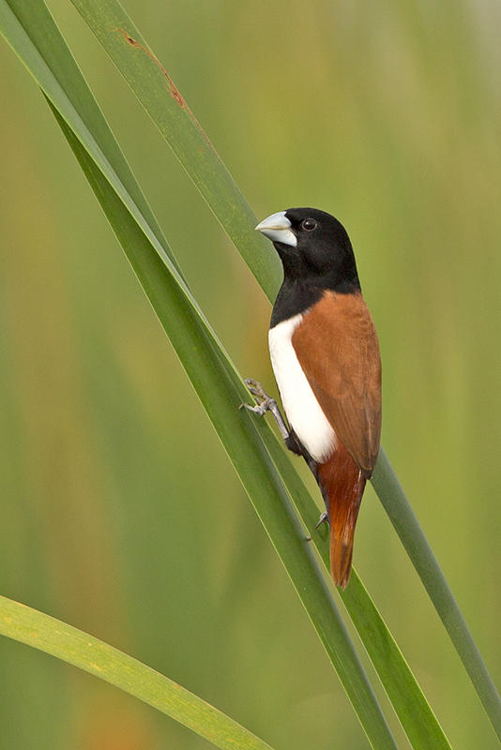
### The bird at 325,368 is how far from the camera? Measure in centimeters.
Its depth is about 32.9 cm.

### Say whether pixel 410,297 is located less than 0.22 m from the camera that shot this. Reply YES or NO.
NO

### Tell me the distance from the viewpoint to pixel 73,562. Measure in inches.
It's roughly 16.3 in from the lens.

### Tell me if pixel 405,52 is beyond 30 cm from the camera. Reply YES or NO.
YES

